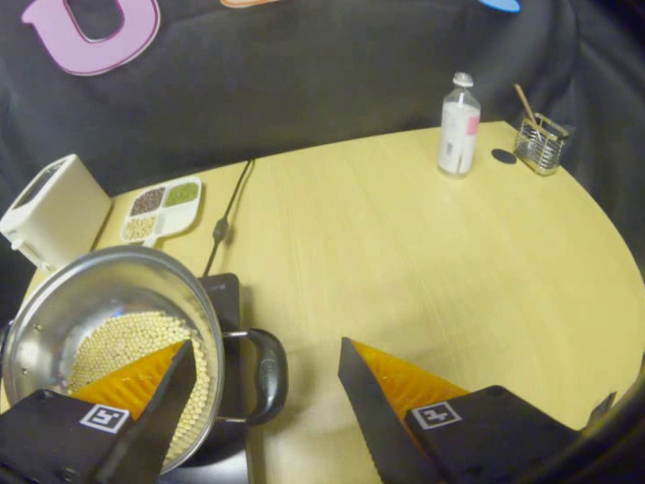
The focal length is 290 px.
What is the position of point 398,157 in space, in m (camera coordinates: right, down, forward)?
(0.146, -0.172, 0.499)

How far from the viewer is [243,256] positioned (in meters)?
0.387

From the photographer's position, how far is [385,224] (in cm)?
40.0

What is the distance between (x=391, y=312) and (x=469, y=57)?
56.1cm

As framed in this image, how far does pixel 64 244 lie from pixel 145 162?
9.97 inches

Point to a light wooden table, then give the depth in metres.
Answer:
(452,255), 0.351 metres

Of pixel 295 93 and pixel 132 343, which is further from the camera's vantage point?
pixel 295 93

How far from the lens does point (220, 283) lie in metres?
0.291

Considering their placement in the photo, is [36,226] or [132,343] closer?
[132,343]

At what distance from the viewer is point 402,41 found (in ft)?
1.229

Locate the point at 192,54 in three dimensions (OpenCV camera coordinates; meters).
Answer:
(-0.193, -0.345, 0.331)

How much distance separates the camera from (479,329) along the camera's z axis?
27.9 centimetres

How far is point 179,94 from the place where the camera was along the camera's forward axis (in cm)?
38.5

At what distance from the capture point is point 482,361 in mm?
251

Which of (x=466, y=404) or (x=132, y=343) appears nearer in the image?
(x=466, y=404)

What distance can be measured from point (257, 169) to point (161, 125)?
0.686 feet

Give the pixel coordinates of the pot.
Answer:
[87, 300]

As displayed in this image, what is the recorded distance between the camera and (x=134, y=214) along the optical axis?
44.0 cm

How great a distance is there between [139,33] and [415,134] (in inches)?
22.19
